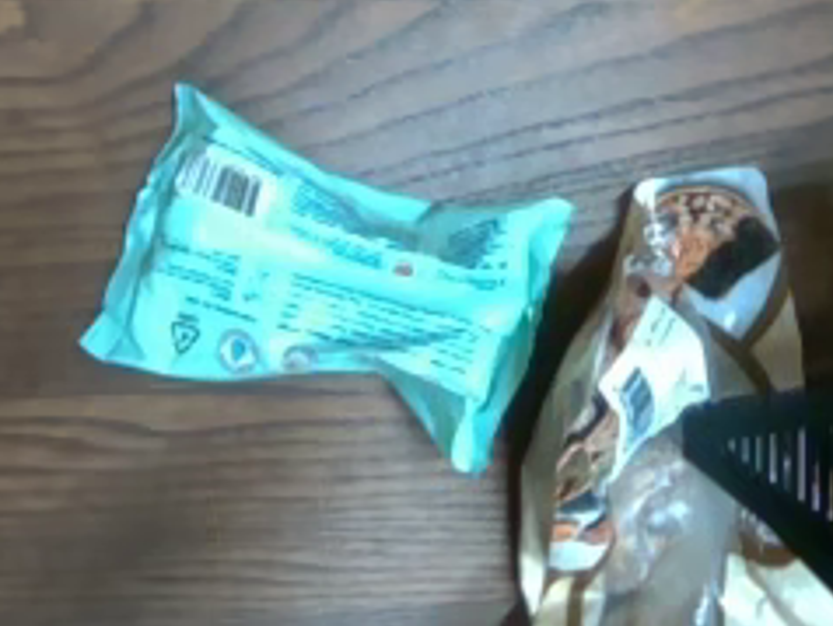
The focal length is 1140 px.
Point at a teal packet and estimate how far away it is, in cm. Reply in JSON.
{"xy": [295, 274], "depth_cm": 32.7}
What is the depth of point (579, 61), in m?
0.38
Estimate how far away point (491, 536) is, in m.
0.36
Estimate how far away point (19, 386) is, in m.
0.34
